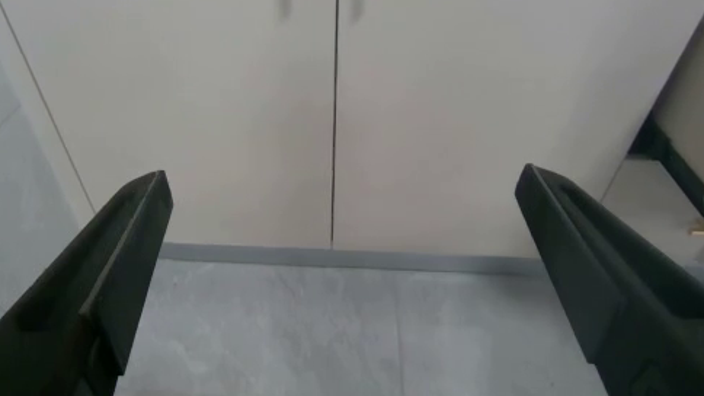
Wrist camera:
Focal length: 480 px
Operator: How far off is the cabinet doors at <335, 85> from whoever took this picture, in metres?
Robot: 0.602 metres
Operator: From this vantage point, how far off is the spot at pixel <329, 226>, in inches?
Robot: 31.3 inches
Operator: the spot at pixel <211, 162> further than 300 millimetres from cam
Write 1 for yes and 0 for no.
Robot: 1
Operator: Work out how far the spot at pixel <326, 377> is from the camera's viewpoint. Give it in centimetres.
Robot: 80.5 centimetres
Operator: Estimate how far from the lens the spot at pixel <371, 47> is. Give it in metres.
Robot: 0.566 metres
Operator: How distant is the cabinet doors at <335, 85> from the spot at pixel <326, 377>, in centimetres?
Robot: 49.6 centimetres
